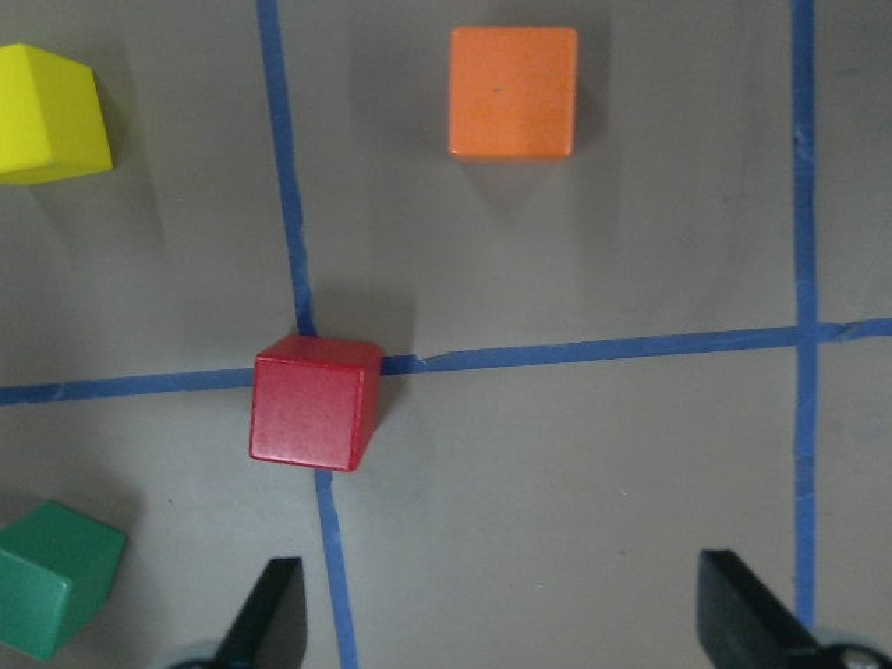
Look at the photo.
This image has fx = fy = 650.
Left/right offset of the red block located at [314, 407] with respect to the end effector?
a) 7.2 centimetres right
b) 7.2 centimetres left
b) 7.2 centimetres left
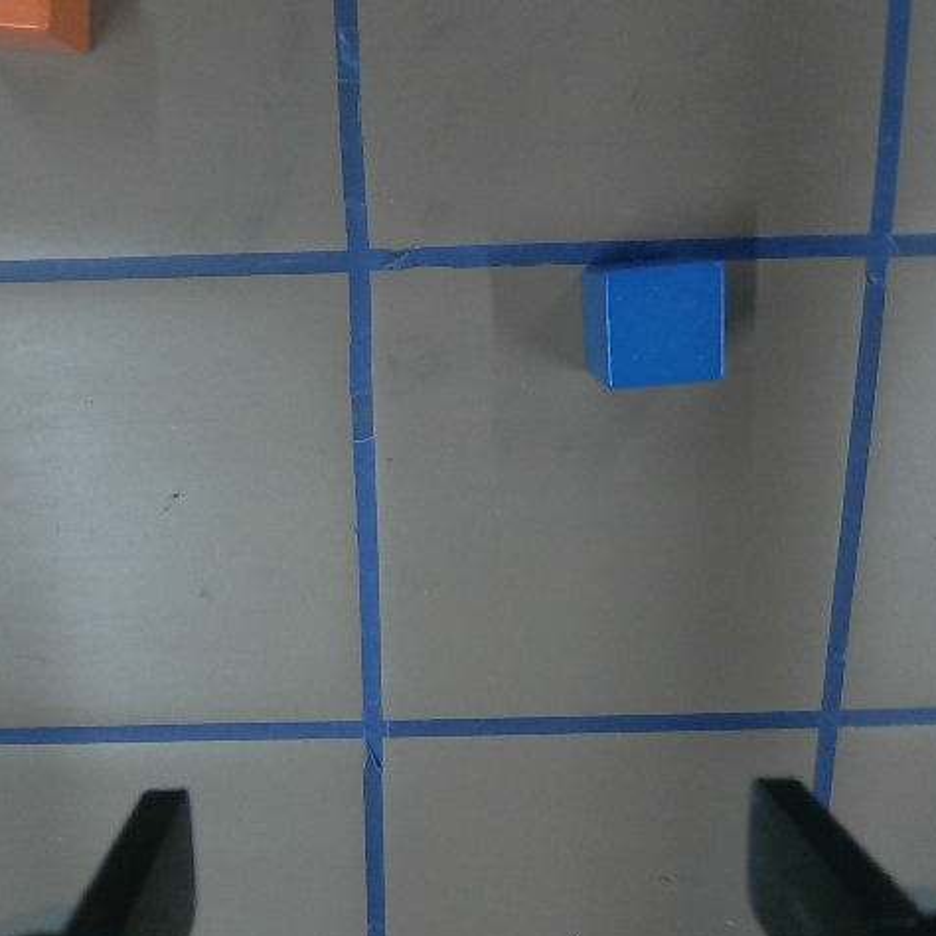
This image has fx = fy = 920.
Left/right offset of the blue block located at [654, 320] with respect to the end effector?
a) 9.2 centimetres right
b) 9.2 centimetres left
a) 9.2 centimetres right
